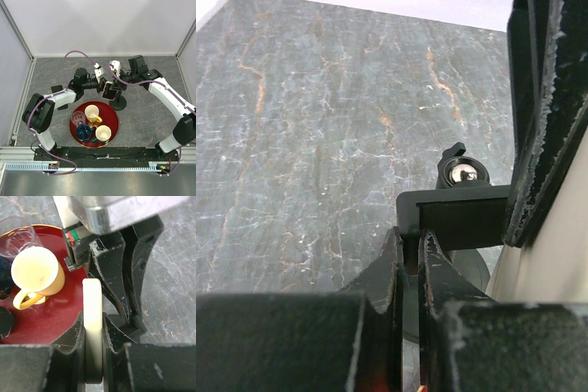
| range the small screw knob @ column 460, row 171 to point column 545, row 134 | 9.8 cm |
| spatial distance point column 453, row 190 to point column 216, row 220 | 29.7 cm |
| point column 216, row 220 range from camera | 34.8 cm |
| lens-to-point column 545, row 134 distance | 6.9 cm |
| point column 529, row 366/the small screw knob @ column 460, row 171 farther from lens | the small screw knob @ column 460, row 171 |
| nearest pick (point column 307, row 22, point column 237, row 205) | point column 237, row 205 |
| 3D dist point column 529, row 366 to point column 404, row 42 | 56.8 cm |
